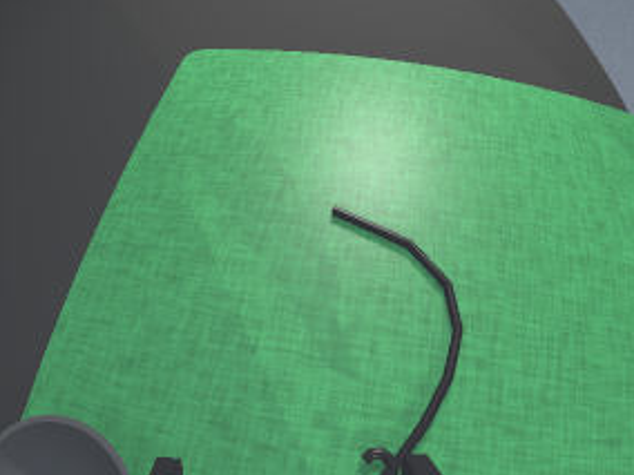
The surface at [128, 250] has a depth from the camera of 23cm.
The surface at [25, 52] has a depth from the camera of 35cm.
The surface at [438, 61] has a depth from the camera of 31cm.
